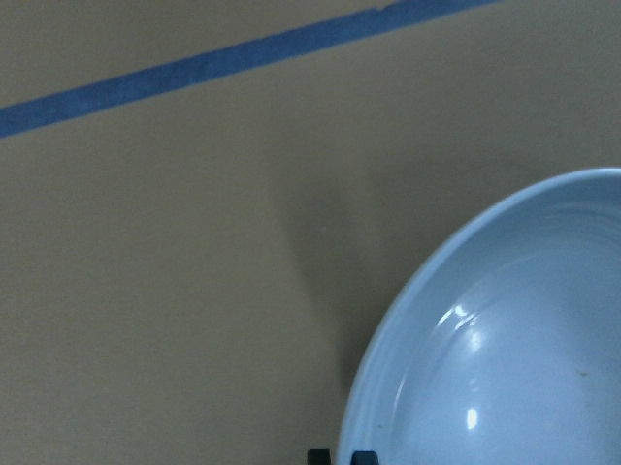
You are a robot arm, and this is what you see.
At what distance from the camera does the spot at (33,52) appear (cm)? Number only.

15.6

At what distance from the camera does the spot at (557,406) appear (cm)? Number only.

17.9

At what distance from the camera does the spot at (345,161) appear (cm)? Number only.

17.4

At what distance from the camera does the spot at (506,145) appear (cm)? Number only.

18.3

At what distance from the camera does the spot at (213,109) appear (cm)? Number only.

16.6

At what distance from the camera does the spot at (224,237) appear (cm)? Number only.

17.0

